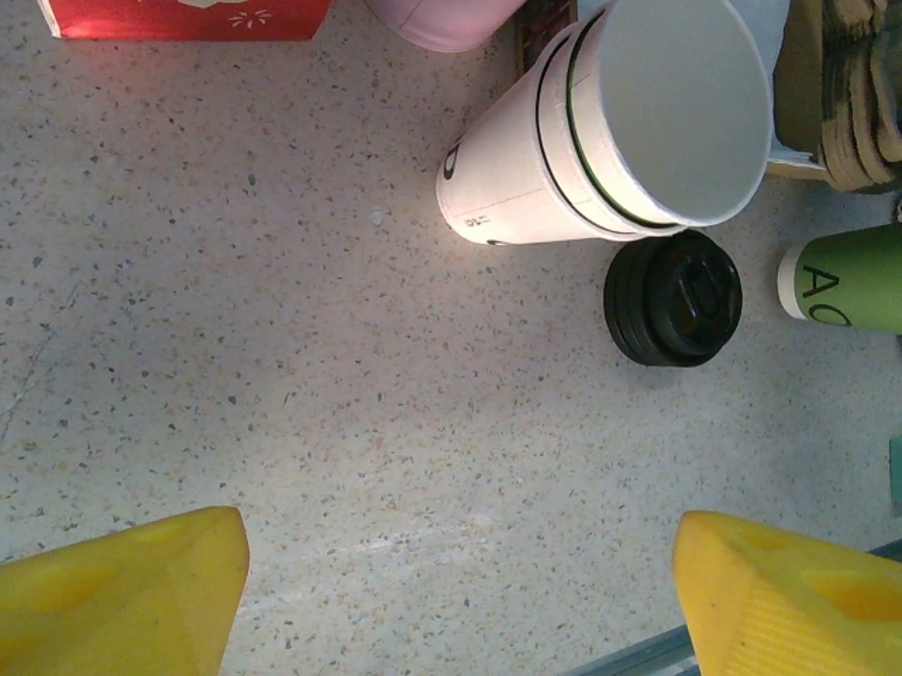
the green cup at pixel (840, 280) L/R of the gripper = right
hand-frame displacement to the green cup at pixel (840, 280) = right by 267 mm, down by 65 mm, forward by 295 mm
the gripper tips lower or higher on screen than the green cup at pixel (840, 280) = lower
